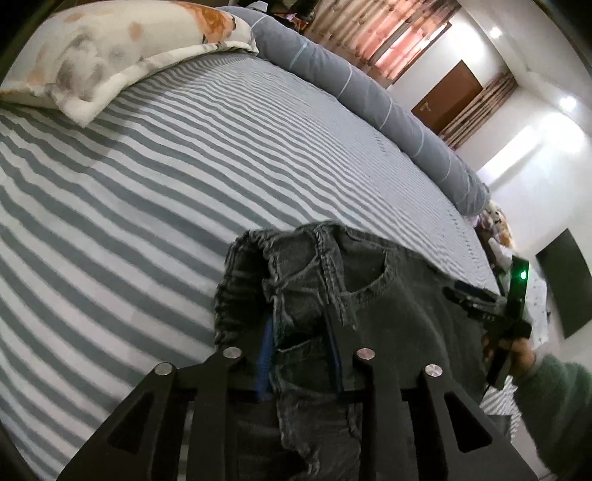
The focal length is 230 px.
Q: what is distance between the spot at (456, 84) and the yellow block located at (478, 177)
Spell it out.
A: no yellow block in this image
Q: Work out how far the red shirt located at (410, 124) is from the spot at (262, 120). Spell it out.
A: not visible
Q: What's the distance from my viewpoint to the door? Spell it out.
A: two thousand two hundred forty-eight millimetres
